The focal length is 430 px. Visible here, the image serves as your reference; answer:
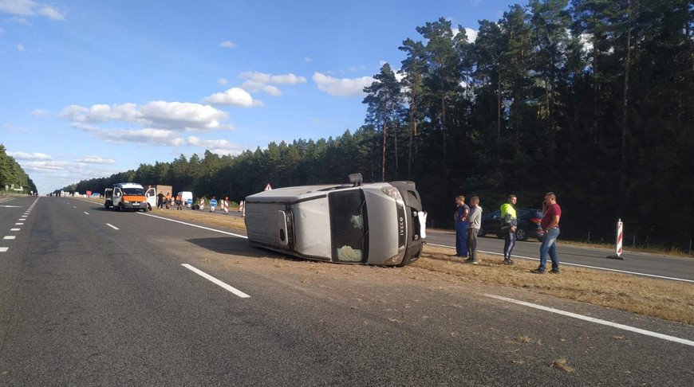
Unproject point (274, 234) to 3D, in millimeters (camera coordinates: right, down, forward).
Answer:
(-1634, 920, 9617)

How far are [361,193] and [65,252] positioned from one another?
23.6ft

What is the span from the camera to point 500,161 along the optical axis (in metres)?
36.1

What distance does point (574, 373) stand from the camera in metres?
3.56

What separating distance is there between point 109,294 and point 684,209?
28.0 meters

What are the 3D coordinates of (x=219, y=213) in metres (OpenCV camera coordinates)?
(-11.55, 1.77, 39.00)

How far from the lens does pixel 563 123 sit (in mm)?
33656

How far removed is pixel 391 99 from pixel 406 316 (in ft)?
152

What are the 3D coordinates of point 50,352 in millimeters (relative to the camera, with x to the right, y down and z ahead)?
(-2625, 1409, 3805)

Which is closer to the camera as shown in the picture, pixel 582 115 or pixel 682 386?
pixel 682 386

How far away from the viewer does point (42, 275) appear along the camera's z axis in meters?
7.29

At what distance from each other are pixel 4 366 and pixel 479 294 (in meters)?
5.77

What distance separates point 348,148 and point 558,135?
152 feet

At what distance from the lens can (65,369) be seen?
3.46 m

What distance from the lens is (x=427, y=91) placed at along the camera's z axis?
44.0 metres

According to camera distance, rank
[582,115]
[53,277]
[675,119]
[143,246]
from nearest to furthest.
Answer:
[53,277] < [143,246] < [675,119] < [582,115]

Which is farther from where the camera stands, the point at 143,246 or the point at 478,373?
the point at 143,246

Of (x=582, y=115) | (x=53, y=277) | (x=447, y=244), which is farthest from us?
(x=582, y=115)

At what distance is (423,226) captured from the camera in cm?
948

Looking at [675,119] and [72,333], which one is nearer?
[72,333]

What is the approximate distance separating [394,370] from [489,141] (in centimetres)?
3778

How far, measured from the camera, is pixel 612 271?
11.0 m

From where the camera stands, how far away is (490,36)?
38.5 meters
